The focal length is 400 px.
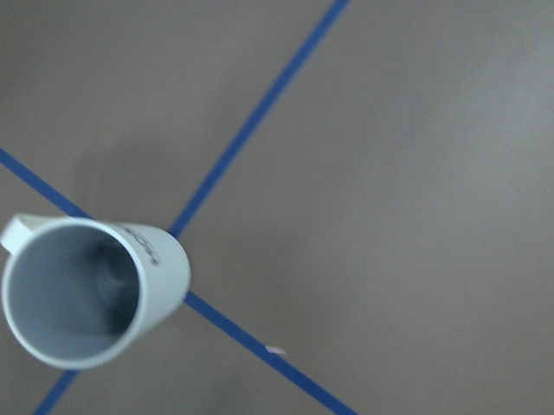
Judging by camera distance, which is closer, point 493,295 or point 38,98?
point 493,295

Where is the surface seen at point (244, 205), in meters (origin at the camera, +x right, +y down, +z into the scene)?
(-0.026, -0.001, 0.311)

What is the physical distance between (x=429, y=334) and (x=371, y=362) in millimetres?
48

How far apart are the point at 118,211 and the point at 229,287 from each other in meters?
0.107

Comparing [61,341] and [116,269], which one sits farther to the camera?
[116,269]

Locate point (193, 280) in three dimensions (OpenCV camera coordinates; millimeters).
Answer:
(-66, 58, 311)

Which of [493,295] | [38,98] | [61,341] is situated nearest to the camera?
[61,341]

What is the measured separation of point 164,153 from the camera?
1.042 feet

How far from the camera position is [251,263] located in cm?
30.8

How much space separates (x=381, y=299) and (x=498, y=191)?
0.120m

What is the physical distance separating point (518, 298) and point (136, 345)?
290 mm

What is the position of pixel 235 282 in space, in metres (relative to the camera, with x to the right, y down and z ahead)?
(-0.033, 0.059, 0.308)

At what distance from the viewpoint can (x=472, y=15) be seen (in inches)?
12.11

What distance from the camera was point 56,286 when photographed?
25.6 cm

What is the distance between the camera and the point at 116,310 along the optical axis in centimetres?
29.5

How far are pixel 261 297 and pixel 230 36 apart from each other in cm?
20.8

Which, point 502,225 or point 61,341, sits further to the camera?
point 502,225

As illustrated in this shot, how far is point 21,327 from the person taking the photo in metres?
0.220

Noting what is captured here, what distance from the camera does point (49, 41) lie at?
0.328 metres

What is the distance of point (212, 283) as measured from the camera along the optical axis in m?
0.309

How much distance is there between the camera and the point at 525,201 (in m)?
0.299

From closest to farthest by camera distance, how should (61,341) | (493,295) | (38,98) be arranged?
(61,341) < (493,295) < (38,98)

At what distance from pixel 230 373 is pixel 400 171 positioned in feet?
0.660
